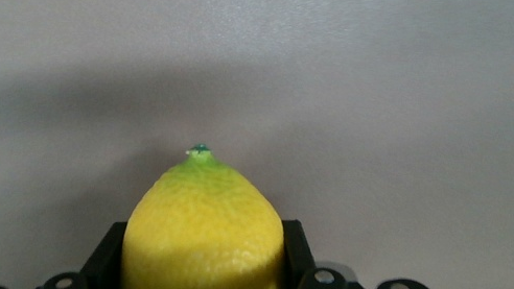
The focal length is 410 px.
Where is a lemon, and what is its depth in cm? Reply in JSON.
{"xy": [204, 247], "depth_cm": 11.6}
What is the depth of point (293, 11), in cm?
19.2
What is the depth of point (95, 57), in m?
0.189
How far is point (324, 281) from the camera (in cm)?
11.1
